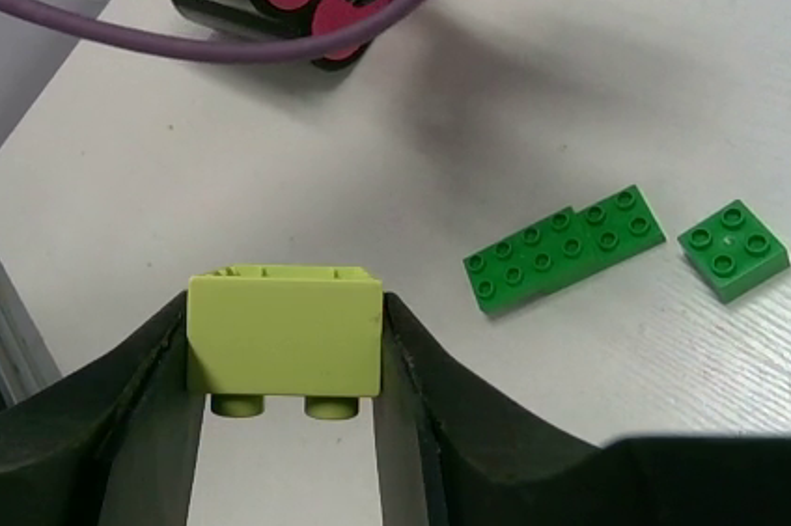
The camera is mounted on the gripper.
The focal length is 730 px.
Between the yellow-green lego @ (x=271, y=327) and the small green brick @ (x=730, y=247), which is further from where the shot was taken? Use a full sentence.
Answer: As for the small green brick @ (x=730, y=247) and the yellow-green lego @ (x=271, y=327), the farther away is the small green brick.
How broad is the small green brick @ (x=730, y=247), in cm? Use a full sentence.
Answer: To fit around the small green brick @ (x=730, y=247), the fingers should spread 3.2 cm.
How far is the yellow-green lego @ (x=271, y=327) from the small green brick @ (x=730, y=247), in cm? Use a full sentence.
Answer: The distance from the yellow-green lego @ (x=271, y=327) to the small green brick @ (x=730, y=247) is 27.0 cm.
